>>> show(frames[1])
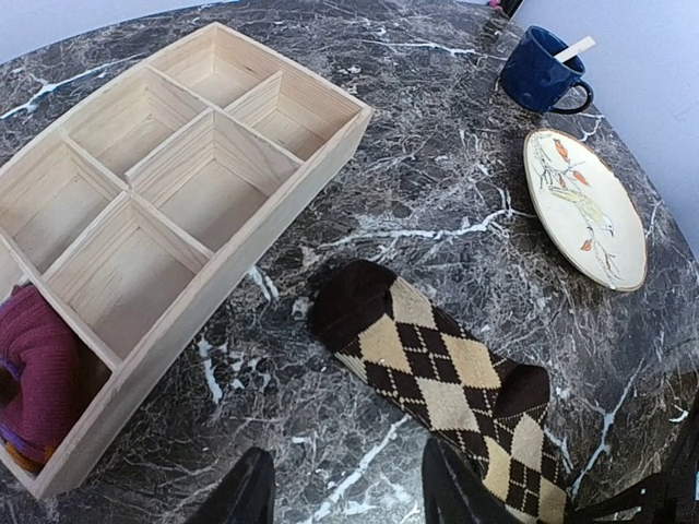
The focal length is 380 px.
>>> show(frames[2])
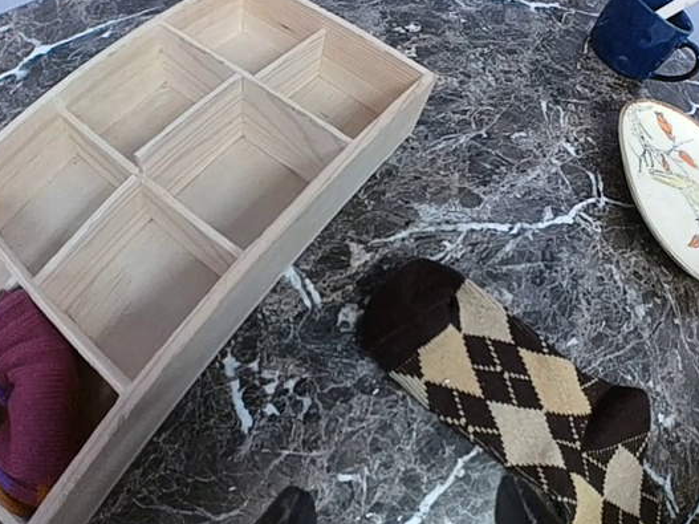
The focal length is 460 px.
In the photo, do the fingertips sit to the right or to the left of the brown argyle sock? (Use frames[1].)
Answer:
left
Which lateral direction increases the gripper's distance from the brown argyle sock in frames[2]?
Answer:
left
